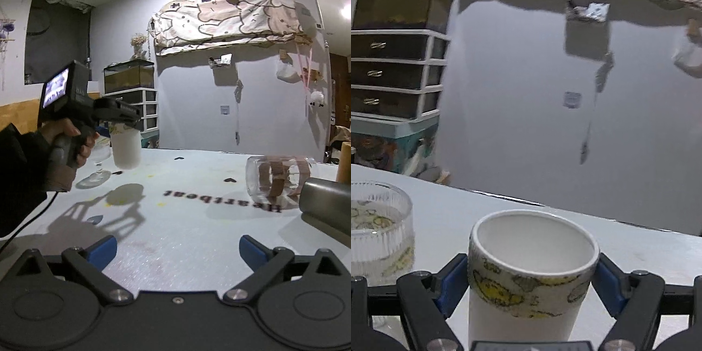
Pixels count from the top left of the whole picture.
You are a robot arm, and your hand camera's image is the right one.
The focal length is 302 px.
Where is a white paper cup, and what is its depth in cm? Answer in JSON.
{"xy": [528, 294], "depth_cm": 11.0}
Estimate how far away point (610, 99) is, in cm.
96.7
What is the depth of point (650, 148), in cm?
100.5
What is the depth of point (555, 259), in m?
0.146
